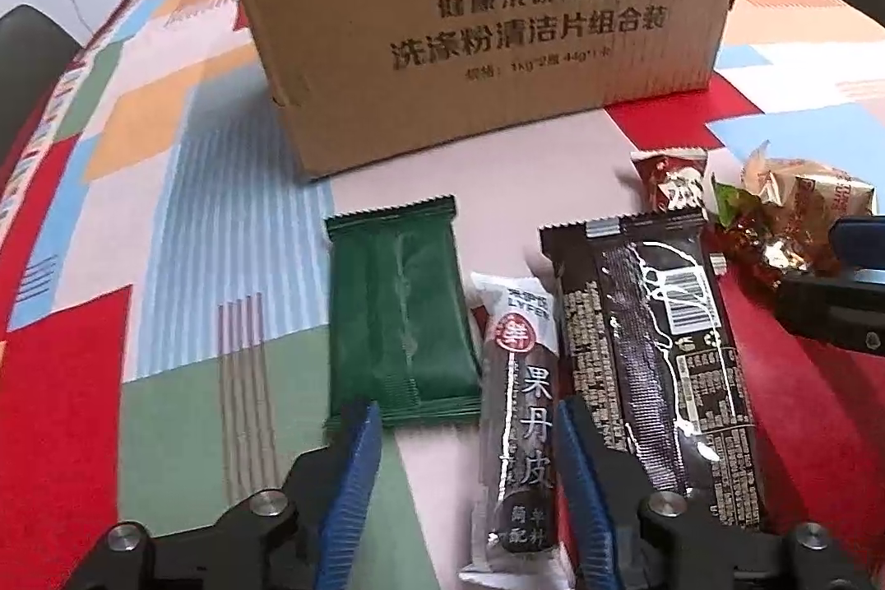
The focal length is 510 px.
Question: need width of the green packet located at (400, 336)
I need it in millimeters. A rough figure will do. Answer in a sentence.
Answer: To fit around the green packet located at (400, 336), the fingers should spread 49mm.

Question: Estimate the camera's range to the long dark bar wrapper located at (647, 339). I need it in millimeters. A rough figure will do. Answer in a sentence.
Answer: The camera depth at the long dark bar wrapper located at (647, 339) is 146mm.

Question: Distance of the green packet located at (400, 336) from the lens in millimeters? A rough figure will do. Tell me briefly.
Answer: The green packet located at (400, 336) sits 167mm from the camera.

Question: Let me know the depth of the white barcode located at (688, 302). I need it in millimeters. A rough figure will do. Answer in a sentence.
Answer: The estimated depth of the white barcode located at (688, 302) from the camera is 150mm.

